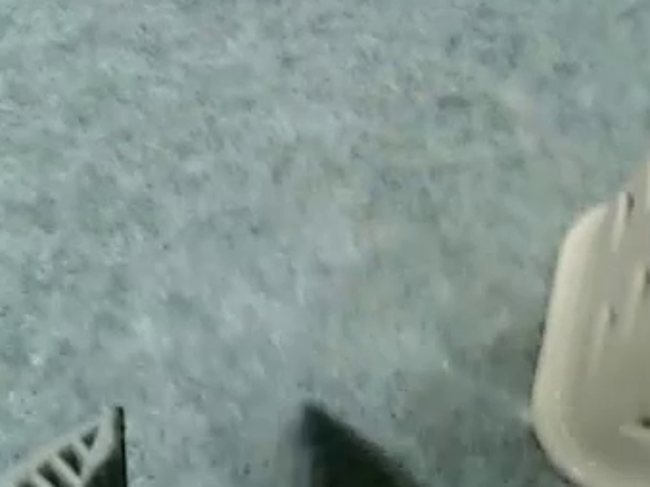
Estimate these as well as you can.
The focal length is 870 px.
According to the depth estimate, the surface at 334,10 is 21 cm from the camera.
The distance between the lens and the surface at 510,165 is 20 cm.
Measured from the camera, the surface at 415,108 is 20 cm away.
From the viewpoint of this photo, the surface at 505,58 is 21 cm away.
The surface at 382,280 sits 19 cm from the camera.
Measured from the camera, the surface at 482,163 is 20 cm away.
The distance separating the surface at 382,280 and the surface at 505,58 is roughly 6 cm.
